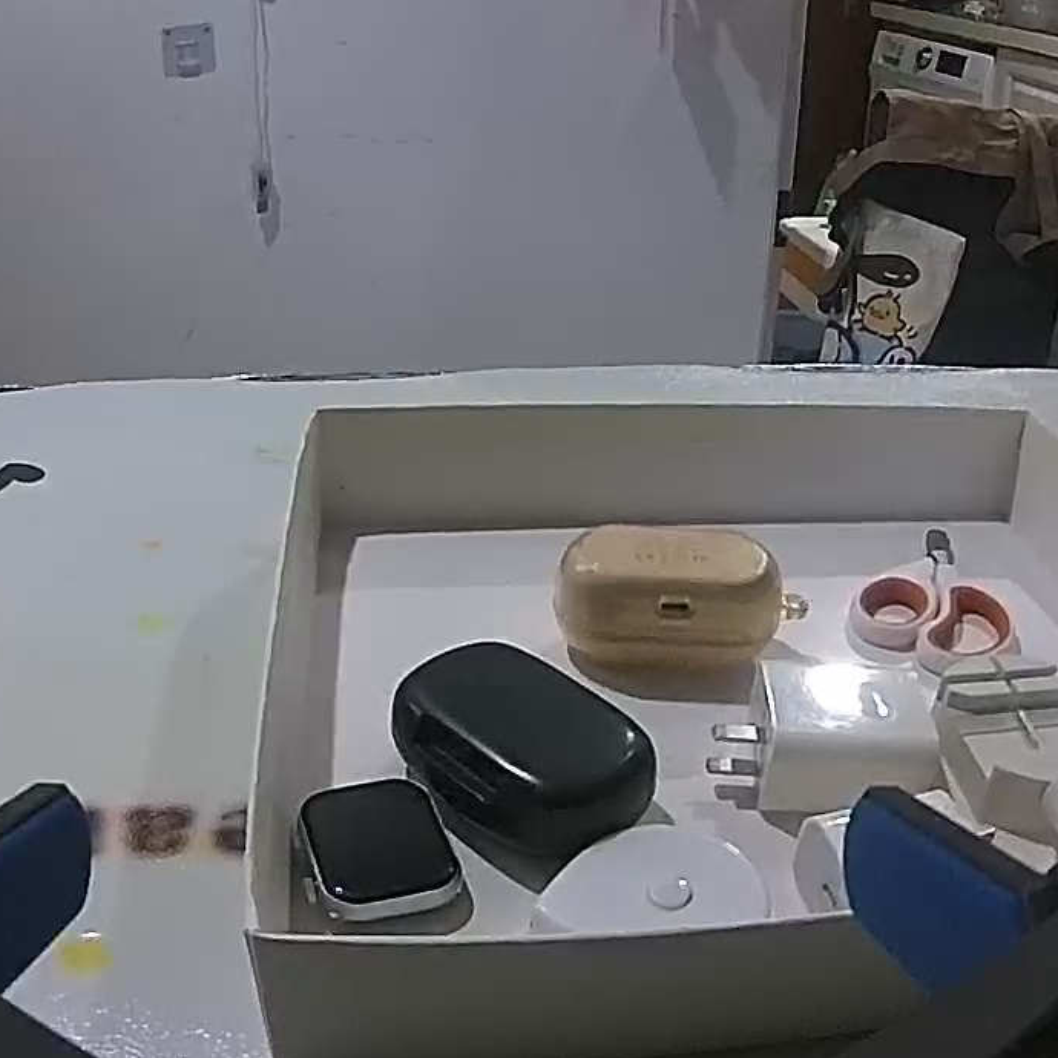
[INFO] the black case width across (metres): 0.052
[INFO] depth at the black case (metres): 0.293
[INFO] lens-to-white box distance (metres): 0.465
